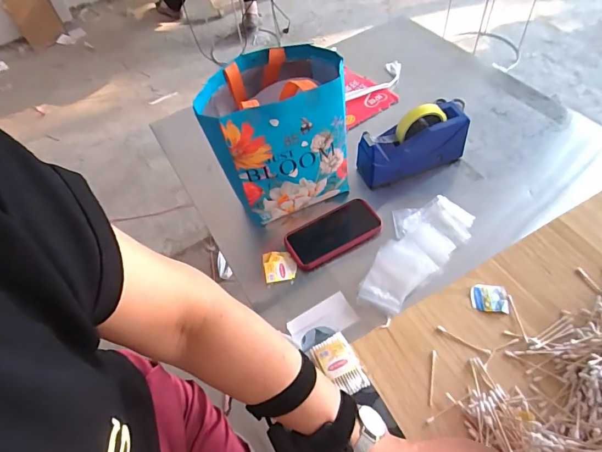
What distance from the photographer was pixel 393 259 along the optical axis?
2.199 feet

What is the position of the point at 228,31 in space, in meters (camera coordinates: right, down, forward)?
(-0.409, -1.100, 2.283)

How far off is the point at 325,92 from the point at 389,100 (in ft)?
1.329

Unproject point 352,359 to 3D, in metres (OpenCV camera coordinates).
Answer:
(0.068, 0.176, 0.531)

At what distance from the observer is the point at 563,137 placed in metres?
0.853

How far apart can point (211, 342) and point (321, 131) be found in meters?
0.413

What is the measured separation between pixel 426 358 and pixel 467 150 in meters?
0.495

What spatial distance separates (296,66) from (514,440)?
63.6cm

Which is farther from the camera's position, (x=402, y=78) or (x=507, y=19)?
(x=507, y=19)

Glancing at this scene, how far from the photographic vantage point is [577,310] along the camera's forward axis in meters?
0.557

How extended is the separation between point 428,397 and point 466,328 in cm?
11.1

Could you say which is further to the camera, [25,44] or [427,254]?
[25,44]

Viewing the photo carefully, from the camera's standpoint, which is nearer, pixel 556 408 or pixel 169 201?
pixel 556 408

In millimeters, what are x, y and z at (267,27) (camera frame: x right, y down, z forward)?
(-183, -1089, 2216)

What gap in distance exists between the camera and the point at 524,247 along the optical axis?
637 millimetres

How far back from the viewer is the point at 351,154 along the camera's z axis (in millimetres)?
950

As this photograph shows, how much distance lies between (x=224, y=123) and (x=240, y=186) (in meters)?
0.134

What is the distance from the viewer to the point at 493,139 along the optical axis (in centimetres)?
86.9

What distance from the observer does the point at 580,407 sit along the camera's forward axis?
18.58 inches

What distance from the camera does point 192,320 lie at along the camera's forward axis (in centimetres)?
34.7

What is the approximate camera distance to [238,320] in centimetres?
36.5

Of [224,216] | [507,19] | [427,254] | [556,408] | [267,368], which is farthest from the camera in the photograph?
[507,19]

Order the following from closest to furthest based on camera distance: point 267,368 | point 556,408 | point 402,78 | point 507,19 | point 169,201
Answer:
point 267,368, point 556,408, point 402,78, point 169,201, point 507,19
